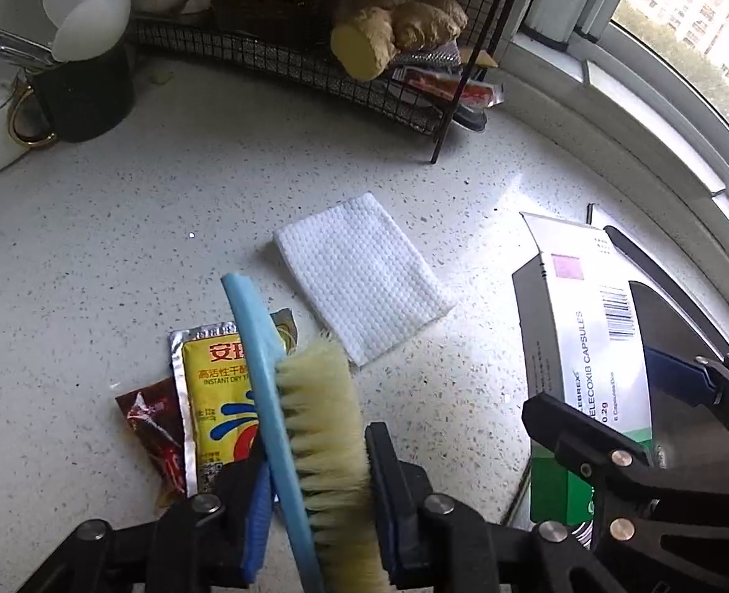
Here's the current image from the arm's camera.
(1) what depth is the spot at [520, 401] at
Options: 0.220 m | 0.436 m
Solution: 0.220 m
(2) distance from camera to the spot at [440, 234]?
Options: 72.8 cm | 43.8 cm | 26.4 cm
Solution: 26.4 cm
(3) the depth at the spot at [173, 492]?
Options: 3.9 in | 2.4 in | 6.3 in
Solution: 6.3 in
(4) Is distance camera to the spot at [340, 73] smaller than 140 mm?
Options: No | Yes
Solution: No
